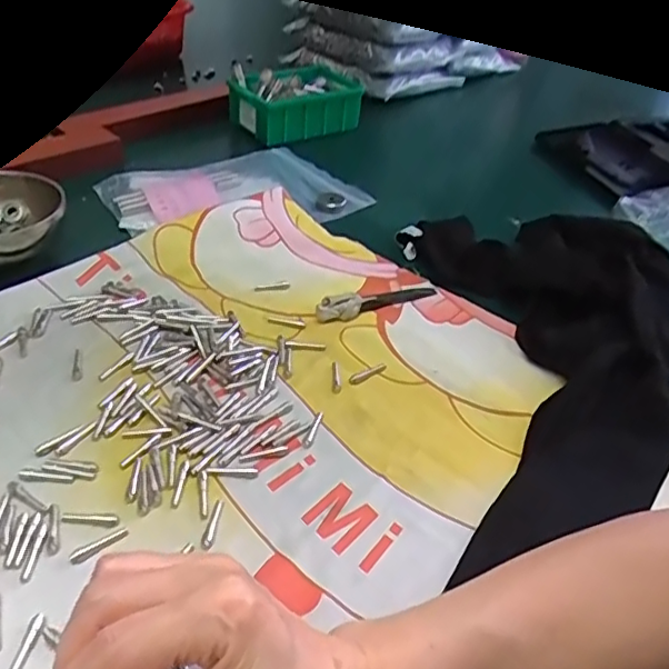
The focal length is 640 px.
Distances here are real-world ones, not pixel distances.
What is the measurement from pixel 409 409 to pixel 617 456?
0.421 ft

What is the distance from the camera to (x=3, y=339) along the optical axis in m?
0.43

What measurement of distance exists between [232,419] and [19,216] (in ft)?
0.93

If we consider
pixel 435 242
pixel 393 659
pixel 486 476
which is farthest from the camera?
pixel 435 242

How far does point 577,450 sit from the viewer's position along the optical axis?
15.34 inches

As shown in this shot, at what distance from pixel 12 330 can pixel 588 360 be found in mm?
395

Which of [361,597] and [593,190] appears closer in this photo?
[361,597]

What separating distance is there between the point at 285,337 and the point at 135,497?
158mm

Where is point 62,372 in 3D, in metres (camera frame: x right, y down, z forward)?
(-0.178, 0.025, 0.416)

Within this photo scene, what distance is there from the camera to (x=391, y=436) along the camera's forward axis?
0.39 metres

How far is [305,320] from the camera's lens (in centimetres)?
47.9

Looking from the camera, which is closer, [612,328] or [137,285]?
[612,328]

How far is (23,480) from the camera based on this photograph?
34.7 cm

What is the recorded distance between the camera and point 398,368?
0.44 meters

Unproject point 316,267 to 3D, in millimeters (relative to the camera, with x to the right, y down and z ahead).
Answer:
(-16, -57, 539)

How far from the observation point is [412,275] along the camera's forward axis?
1.760 feet

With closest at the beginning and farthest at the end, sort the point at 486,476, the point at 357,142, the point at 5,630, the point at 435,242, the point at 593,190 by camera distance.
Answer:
1. the point at 5,630
2. the point at 486,476
3. the point at 435,242
4. the point at 593,190
5. the point at 357,142

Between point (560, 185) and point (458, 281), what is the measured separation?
0.941 feet

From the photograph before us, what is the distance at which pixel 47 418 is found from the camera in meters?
0.38

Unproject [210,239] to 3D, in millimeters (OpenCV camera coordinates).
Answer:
(-104, -80, 532)

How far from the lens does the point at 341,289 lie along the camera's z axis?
0.51 meters

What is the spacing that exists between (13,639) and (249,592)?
142 mm
